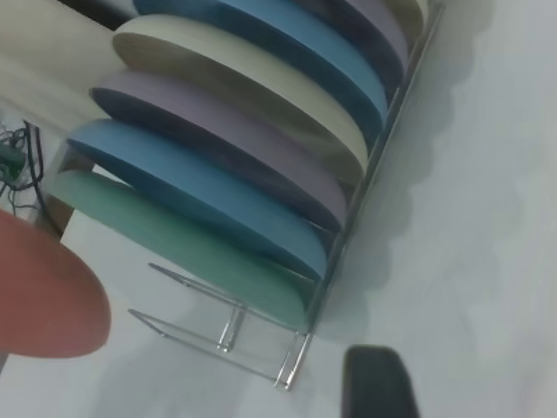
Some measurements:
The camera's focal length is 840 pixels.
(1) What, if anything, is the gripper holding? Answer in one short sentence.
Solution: The gripper is not holding anything.
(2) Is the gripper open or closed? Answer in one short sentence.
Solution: The gripper is open.
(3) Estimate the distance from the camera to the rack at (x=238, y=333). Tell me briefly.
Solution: That's 66.8 centimetres.
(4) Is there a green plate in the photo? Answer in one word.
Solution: Yes
